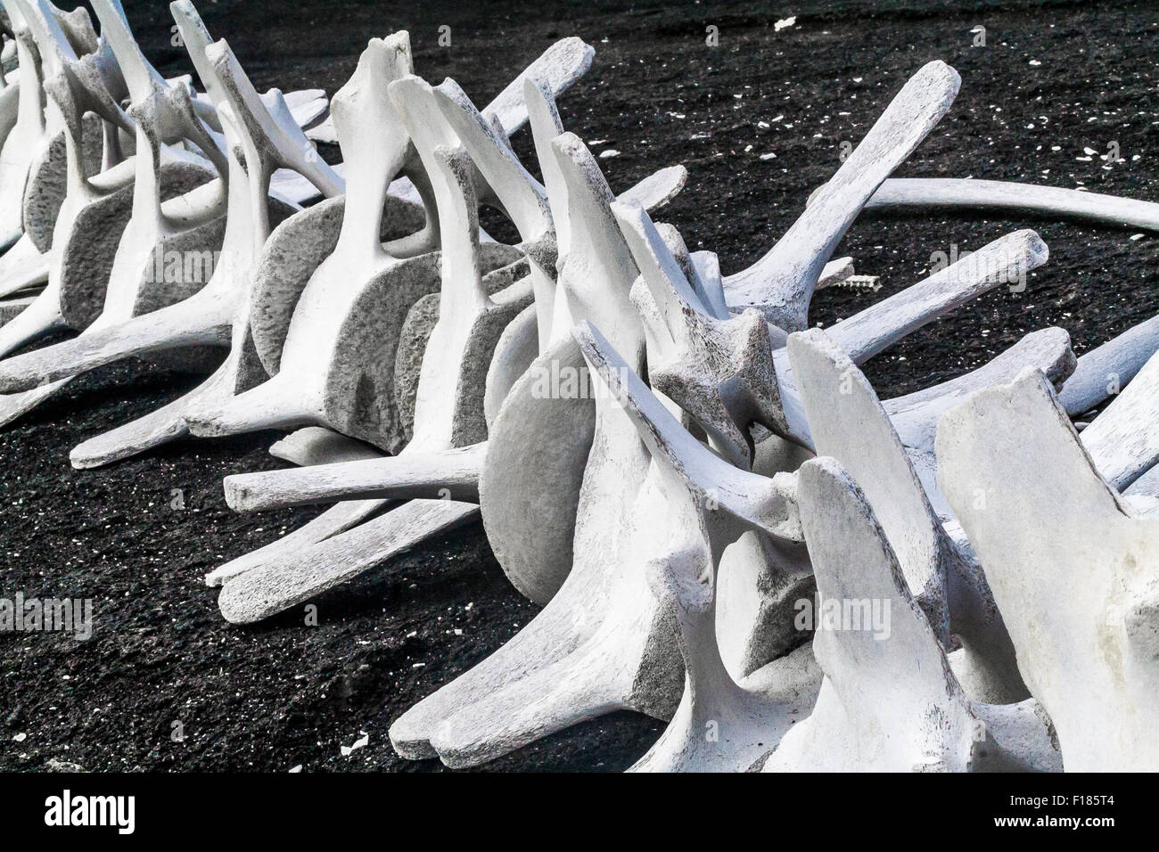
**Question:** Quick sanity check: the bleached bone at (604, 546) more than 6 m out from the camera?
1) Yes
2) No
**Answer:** 2

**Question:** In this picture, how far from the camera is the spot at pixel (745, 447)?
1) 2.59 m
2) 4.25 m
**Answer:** 1

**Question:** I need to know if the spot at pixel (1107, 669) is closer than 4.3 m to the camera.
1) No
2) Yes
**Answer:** 2

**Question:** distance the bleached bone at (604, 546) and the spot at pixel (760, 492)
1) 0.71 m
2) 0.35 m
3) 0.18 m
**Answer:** 2

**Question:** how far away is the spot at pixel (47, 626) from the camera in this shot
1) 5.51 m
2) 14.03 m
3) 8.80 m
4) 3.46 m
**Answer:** 4

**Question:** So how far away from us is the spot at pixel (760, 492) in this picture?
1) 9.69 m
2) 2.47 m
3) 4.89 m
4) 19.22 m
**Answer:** 2

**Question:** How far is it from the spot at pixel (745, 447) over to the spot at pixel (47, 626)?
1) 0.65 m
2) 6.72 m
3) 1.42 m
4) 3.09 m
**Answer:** 3

